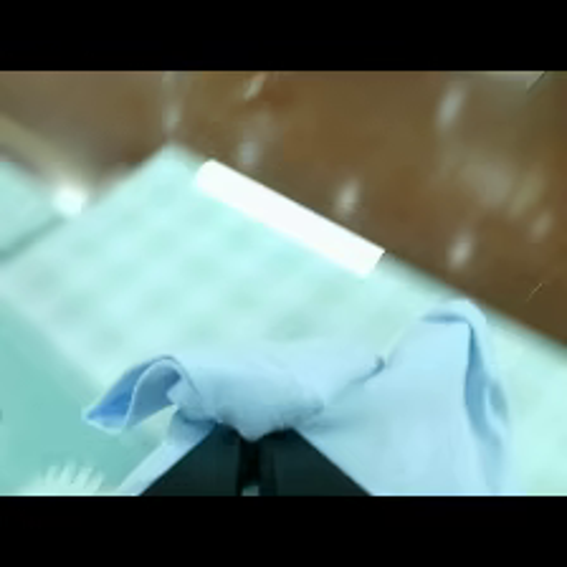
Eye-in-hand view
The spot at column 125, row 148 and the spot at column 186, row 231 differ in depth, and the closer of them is the spot at column 186, row 231.
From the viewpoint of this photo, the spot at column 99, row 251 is 67.9 cm away.
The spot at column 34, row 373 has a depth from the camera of 60.7 cm.
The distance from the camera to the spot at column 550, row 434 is 53.6 cm.
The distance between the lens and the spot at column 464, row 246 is 62.7 cm.
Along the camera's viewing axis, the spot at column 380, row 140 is 71.8 cm out.
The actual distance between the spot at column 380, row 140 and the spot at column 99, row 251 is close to 36.8 cm.
